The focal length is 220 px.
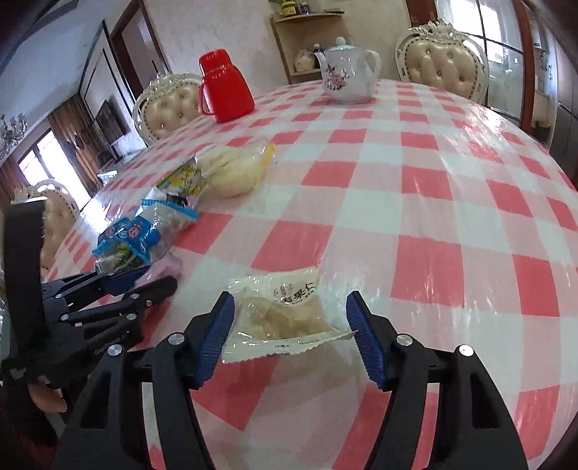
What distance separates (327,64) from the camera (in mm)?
386

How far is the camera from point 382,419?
0.083 meters

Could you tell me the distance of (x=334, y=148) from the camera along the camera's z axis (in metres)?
0.289

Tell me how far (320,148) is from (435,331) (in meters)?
0.273

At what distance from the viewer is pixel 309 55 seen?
937 mm

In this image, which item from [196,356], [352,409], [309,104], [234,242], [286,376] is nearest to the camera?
[196,356]

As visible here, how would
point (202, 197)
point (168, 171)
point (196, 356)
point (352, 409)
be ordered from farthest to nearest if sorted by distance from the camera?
1. point (168, 171)
2. point (202, 197)
3. point (352, 409)
4. point (196, 356)

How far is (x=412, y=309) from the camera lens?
0.401 feet

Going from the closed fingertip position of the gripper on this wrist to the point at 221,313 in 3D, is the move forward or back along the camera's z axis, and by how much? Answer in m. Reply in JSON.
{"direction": "back", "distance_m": 0.037}

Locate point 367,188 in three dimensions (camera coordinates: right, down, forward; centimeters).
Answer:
(7.9, -5.2, 21.2)

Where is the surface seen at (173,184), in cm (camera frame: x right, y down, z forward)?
(-14.0, -6.7, 23.5)

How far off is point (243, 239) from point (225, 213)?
5.7 centimetres

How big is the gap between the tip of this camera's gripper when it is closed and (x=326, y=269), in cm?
4.3

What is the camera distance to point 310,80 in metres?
1.030

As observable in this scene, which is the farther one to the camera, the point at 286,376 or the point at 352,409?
the point at 286,376

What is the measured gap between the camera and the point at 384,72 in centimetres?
95.7

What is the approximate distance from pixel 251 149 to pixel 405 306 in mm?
226

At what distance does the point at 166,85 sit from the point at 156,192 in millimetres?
1313

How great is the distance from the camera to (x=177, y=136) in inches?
26.83

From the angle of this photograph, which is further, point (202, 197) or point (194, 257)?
point (202, 197)

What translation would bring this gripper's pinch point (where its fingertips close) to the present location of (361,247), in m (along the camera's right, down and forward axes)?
(0.054, -0.031, 0.037)

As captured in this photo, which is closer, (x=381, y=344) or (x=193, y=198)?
(x=381, y=344)

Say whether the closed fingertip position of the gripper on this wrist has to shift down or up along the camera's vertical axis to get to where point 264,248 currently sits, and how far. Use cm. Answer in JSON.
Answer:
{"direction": "up", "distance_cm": 2.9}

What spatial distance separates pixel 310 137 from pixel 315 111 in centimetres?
15.9

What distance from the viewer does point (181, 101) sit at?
1042mm

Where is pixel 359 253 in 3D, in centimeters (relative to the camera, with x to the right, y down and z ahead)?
(5.3, 1.0, 16.3)

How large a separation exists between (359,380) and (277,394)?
0.158 feet
